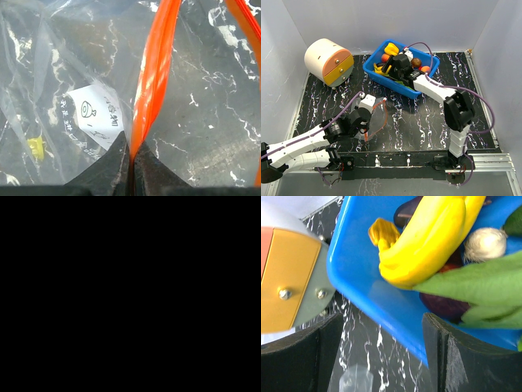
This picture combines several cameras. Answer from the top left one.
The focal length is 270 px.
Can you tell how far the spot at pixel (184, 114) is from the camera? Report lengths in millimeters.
Approximately 301 mm

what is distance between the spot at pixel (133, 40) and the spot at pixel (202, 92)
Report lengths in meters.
Approximately 0.099 m

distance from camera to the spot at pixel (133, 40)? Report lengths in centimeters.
Approximately 31.7 cm

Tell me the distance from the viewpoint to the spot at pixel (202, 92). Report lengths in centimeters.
Approximately 30.1 cm

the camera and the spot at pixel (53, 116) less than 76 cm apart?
Yes

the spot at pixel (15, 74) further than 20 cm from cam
Yes

